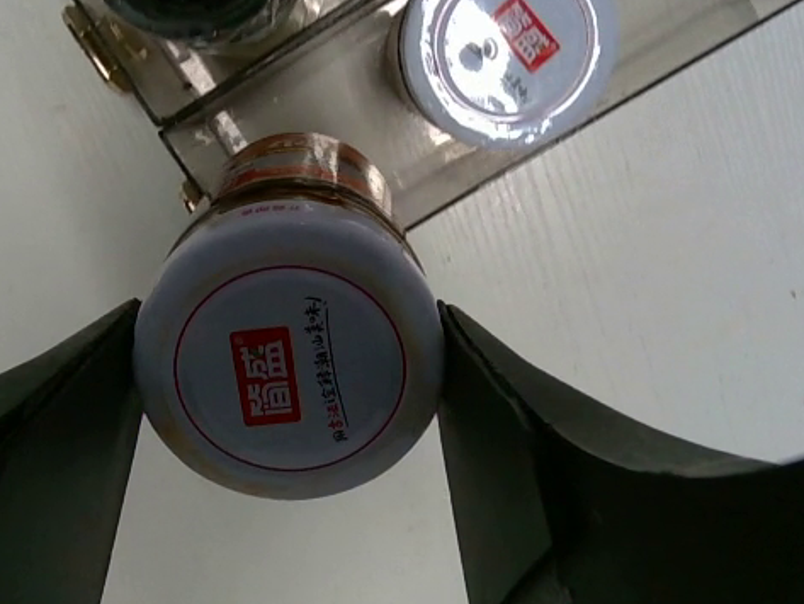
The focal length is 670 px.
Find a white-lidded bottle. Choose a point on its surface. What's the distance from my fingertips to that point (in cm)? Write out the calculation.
Where the fingertips would meet: at (293, 317), depth ~ 14.9 cm
White-lidded bottle: at (289, 347), depth ~ 12.5 cm
Ahead = object depth - fingertip depth = 12.5 - 14.9 = -2.4 cm
Right of the fingertips ~ 0.0 cm
Down from the fingertips ~ 0.3 cm
Distance = sqrt(ahead**2 + right**2 + down**2) = sqrt((-2.4)**2 + 0.0**2 + 0.3**2) = 2.4 cm
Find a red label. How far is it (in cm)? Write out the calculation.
Location: (266, 385)
Edge pixels: (239, 380), (295, 373)
Size in pixels = sqrt((295 - 239)**2 + (380 - 373)**2) = 56 px
True size ~ 1.1 cm
Distance = focal length * true size / size in pixels = 670 * 1.1 / 56 = 13.2 cm
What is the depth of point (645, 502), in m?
0.052
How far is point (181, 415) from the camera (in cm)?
12.9
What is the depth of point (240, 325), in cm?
12.4
